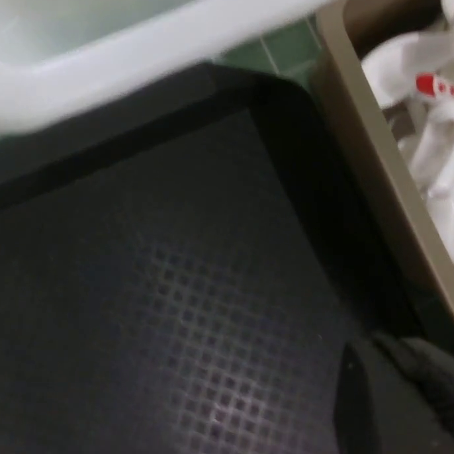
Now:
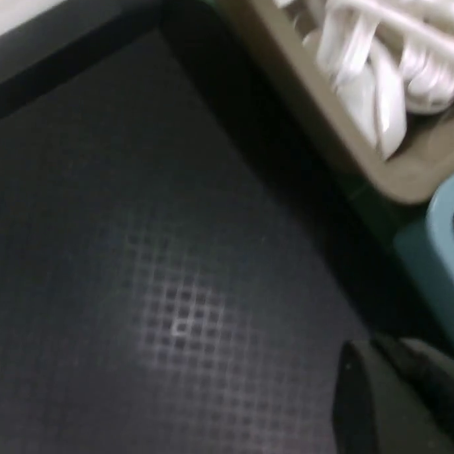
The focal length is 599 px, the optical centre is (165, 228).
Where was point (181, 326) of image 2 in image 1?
[219, 414]
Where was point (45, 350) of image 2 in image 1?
[80, 418]
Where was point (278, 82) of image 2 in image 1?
[362, 180]
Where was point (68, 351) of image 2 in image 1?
[102, 423]
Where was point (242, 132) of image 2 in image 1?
[315, 223]
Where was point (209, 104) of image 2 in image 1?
[285, 189]
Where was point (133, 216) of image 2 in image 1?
[190, 294]
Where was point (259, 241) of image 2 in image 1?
[315, 339]
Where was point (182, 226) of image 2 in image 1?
[238, 311]
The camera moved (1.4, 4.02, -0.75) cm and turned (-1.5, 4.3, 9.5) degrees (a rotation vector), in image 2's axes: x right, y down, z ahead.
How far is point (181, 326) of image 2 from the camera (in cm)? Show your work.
Match in image 1: (219, 414)
Lens distortion: small
Corrected for the turn = (219, 414) rotated by (1.5, -4.3, -9.5) degrees = (202, 388)
Parallax in y = 388 − 326 = 62 px
Pixels from centre = 388 − 228 = 160 px
Depth = (focal length × move down − pixels from centre × move ahead) / parallax = (599 × 4.02 − 160 × (-0.75)) / 62 = (2407.98 − (-120)) / 62 = 2527.98 / 62 = 40.8 cm
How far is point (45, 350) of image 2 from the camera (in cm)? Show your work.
Match in image 1: (80, 418)
Lens distortion: small
Corrected for the turn = (80, 418) rotated by (1.5, -4.3, -9.5) degrees = (66, 418)
Parallax in y = 418 − 350 = 68 px
Pixels from centre = 418 − 228 = 190 px
Depth = (focal length × move down − pixels from centre × move ahead) / parallax = (599 × 4.02 − 190 × (-0.75)) / 68 = (2407.98 − (-142.5)) / 68 = 2550.48 / 68 = 37.5 cm
